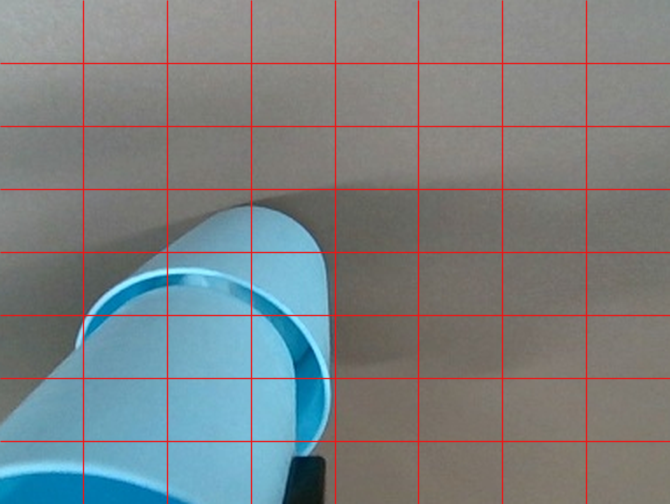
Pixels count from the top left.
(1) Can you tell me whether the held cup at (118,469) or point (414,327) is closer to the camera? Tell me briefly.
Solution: The held cup at (118,469) is nearer.
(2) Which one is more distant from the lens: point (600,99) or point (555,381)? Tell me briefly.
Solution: Point (555,381) is further away.
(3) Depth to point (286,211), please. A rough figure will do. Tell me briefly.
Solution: Maybe 10 inches.
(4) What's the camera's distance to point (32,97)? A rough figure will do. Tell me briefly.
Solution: It's roughly 10 inches from the lens.
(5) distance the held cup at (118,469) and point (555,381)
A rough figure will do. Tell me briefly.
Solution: It comes to 8 inches.
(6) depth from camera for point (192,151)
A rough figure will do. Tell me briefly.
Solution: Estimated at 10 inches.
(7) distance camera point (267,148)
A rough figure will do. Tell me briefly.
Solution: Roughly 10 inches.
